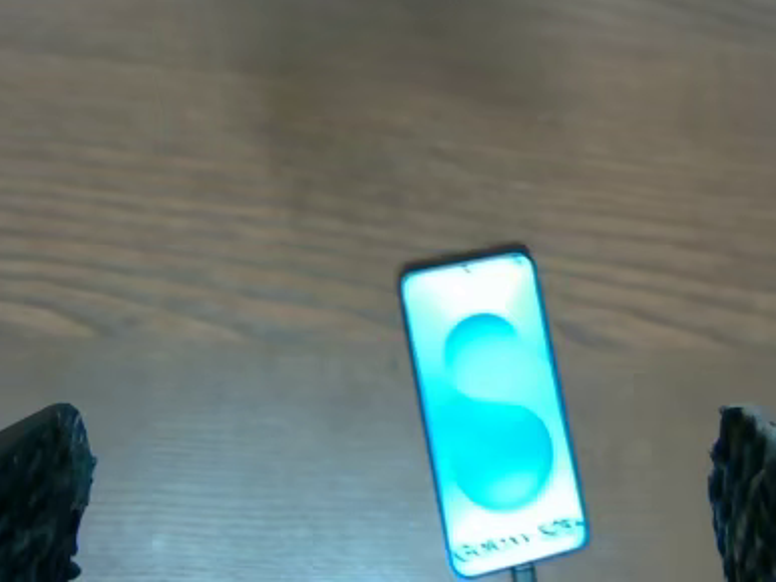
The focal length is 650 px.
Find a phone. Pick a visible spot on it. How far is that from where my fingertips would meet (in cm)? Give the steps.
Where the fingertips would meet: at (407, 452), depth ≈ 9.5 cm
Phone: at (500, 450), depth ≈ 33.5 cm
Forward = object depth - fingertip depth = 33.5 - 9.5 = 24.0 cm
Right of the fingertips ≈ 4.5 cm
Down from the fingertips ≈ 8.4 cm
Distance = sqrt(forward^2 + right^2 + down^2) = sqrt(24.0^2 + 4.5^2 + 8.4^2) = 25.8 cm
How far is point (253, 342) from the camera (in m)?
0.331
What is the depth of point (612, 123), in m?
0.381
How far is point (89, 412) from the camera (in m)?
0.315
